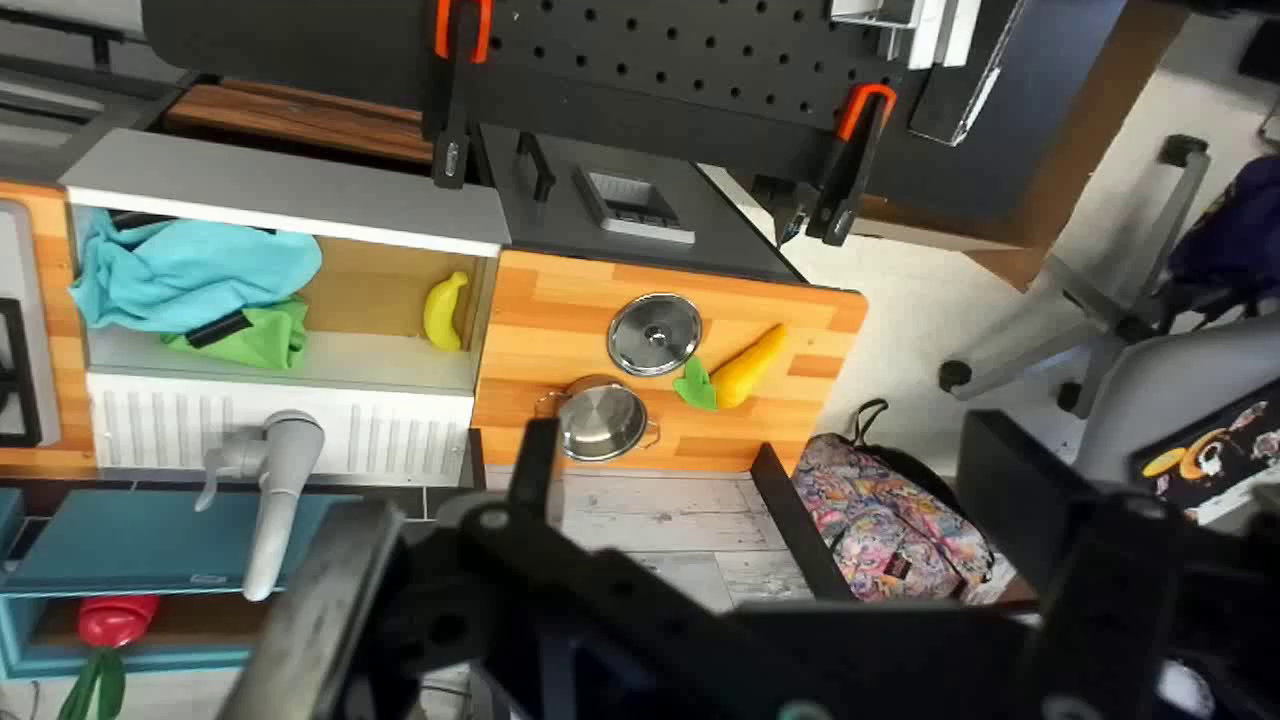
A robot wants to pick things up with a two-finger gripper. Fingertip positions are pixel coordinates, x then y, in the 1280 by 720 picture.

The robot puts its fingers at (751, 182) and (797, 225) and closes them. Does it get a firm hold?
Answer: No

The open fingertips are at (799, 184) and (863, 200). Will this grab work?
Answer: Yes

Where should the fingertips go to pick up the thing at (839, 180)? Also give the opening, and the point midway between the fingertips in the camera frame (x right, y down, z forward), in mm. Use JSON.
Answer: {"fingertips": [[810, 158], [878, 177]], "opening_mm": 58, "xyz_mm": [141, -131, 502]}

